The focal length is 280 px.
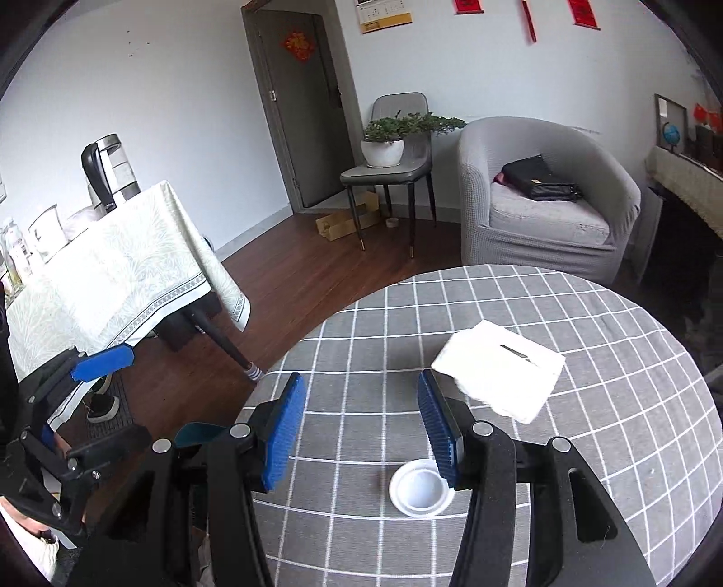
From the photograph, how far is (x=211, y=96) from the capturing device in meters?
1.352

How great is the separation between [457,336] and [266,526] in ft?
0.614

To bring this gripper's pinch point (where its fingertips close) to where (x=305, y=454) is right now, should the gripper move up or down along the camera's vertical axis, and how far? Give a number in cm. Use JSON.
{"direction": "down", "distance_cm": 7.5}

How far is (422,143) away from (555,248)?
2.885ft

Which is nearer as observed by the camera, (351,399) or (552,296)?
(351,399)

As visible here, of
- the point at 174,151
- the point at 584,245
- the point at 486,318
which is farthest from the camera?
the point at 174,151

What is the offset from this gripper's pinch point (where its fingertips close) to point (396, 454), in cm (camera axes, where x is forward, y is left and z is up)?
(4.3, -2.4, -6.8)

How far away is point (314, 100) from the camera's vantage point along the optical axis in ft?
6.668

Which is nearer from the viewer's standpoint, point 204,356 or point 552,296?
point 552,296

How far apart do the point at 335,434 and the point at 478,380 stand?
4.40 inches

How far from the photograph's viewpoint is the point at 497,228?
0.856 metres

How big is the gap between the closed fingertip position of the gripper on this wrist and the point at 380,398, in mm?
92

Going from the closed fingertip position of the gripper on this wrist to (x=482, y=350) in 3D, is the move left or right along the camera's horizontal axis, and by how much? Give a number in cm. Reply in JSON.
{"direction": "right", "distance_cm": 7.6}

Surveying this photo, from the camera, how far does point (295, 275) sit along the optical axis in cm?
146.2

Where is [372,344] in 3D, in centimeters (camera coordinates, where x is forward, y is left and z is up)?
(25.9, -1.1, -3.7)

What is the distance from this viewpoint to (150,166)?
4.003ft

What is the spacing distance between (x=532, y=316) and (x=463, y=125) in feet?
4.145

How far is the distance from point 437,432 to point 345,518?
4.54 inches

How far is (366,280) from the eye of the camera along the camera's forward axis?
1285mm

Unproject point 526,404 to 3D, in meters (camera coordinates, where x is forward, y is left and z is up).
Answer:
(0.131, -0.095, -0.057)

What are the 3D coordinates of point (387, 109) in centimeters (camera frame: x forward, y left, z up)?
(128.9, -15.0, 111.2)

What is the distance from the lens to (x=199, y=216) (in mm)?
1649

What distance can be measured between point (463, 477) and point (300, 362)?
0.686 feet

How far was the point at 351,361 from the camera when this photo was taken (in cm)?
24.7

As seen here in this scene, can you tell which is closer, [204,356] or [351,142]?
[204,356]

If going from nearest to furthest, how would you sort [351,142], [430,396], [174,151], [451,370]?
[430,396]
[451,370]
[174,151]
[351,142]

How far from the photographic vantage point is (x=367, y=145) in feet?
3.991
